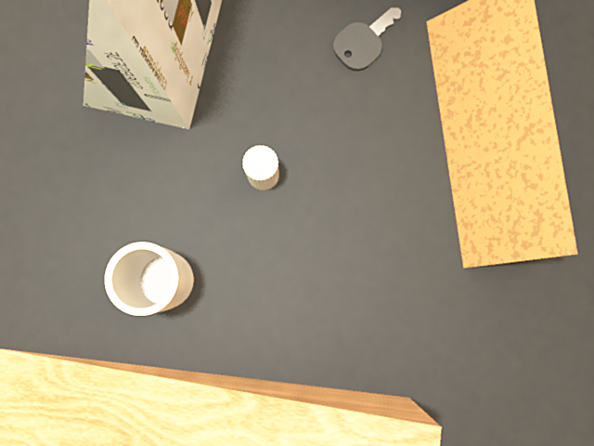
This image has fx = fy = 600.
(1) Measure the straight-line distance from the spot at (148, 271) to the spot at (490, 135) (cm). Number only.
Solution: 18.3
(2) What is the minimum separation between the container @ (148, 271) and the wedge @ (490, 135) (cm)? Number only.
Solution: 13.7
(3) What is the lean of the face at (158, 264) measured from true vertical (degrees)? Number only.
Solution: 89
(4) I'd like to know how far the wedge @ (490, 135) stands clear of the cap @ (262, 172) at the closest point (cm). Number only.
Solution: 8.8
